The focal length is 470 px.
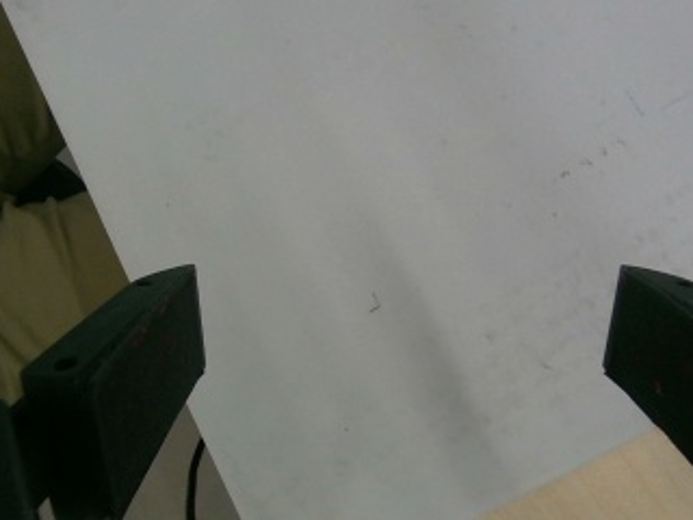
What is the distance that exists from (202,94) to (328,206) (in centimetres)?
8.7

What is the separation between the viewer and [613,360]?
0.095 m

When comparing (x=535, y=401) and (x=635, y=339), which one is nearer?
(x=635, y=339)

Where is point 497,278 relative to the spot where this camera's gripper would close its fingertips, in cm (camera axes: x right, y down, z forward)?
(5.7, 0.2, 10.1)

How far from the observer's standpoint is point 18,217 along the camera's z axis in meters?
0.395

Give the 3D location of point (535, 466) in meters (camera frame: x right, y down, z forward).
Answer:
(0.084, 0.091, 0.204)

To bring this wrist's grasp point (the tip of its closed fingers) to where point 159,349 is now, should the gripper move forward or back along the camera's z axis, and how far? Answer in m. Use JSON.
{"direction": "back", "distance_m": 0.032}

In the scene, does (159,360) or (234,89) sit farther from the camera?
(234,89)

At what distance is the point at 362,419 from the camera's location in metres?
0.215

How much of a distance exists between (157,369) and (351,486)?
0.161 meters

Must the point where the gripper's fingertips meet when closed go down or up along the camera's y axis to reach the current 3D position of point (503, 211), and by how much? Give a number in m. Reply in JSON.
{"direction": "up", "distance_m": 0.029}

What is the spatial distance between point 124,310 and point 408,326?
15.4 centimetres

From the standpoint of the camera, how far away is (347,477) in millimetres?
213

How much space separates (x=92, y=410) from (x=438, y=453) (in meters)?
0.178

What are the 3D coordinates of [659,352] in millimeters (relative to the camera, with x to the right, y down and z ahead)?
(55, 16, 81)

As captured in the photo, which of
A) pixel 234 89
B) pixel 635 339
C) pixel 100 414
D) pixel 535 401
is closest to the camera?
pixel 100 414

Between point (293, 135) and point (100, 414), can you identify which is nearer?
point (100, 414)

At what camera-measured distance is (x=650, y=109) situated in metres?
0.211

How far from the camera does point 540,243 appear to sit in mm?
212

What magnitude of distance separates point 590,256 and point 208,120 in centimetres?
19.3

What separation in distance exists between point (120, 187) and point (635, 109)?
0.820 ft

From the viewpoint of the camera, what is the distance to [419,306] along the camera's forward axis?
21.6 cm

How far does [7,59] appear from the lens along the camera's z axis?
408 millimetres

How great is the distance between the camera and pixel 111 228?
0.774 ft

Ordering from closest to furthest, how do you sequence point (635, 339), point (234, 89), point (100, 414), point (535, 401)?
point (100, 414) < point (635, 339) < point (535, 401) < point (234, 89)

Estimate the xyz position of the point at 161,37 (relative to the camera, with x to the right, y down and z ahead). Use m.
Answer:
(-0.095, -0.114, 0.242)

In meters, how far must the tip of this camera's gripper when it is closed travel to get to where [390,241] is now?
0.110
